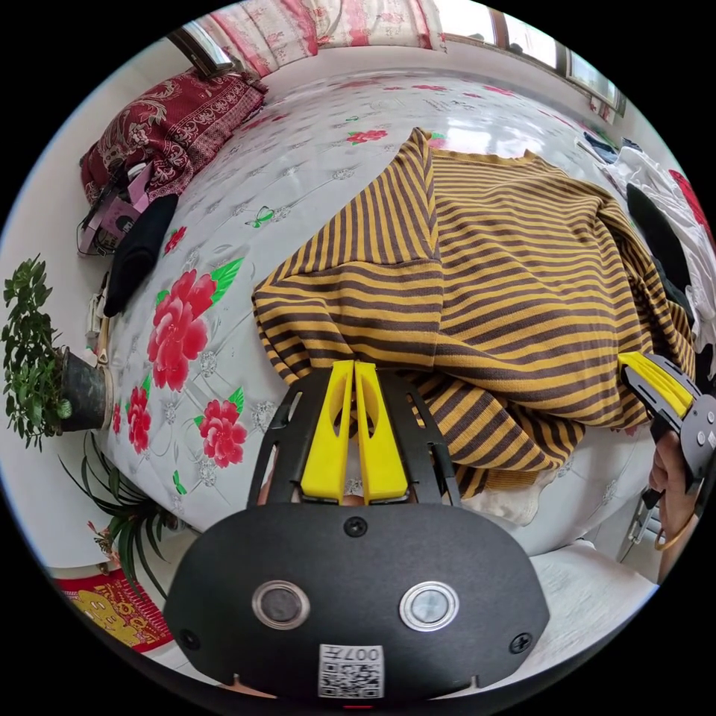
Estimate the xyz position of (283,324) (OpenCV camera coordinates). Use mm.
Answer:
(-61, -32, 160)

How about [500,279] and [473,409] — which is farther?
[500,279]

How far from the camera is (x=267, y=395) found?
0.184m

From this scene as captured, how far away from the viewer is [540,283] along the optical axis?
12.9 cm

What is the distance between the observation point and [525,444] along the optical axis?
0.316ft

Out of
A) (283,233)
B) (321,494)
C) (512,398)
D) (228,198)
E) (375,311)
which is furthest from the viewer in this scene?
(228,198)

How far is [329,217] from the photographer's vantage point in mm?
209

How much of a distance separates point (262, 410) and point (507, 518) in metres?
0.230

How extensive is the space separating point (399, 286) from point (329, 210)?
158 millimetres

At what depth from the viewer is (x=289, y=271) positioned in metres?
0.175

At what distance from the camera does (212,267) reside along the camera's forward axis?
23.4cm

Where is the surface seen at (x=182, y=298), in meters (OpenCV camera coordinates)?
(-0.267, -0.098, 0.238)

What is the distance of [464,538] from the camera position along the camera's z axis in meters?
0.041

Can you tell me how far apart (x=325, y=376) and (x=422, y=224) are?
0.503 feet

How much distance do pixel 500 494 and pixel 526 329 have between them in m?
0.124

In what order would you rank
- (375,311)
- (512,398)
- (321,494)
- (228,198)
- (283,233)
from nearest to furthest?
(321,494)
(512,398)
(375,311)
(283,233)
(228,198)

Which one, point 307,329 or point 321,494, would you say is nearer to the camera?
point 321,494

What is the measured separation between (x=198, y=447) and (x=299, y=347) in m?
0.180

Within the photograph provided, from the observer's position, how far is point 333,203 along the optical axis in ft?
0.700

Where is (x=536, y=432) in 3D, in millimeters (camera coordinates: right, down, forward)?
(131, 51, 116)

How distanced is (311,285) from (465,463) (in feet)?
0.589

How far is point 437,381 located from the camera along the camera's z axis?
140mm

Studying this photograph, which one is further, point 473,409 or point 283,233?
point 283,233
